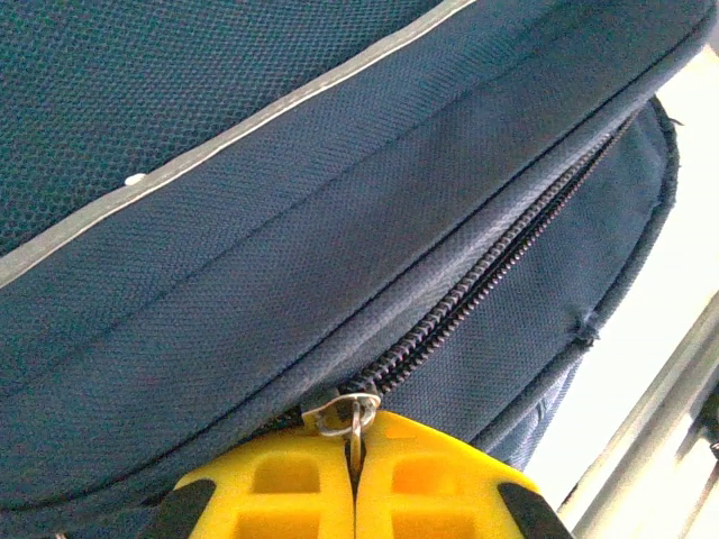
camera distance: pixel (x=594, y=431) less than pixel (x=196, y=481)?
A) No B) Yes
A
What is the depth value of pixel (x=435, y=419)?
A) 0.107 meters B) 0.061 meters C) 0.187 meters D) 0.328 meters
A
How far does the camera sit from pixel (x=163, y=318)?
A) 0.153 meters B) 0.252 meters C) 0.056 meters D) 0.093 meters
D
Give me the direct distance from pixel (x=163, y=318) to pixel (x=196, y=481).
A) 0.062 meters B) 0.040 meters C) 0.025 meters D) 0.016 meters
B
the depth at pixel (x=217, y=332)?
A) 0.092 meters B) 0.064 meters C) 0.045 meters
A
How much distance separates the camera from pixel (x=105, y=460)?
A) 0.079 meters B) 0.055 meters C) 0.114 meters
A
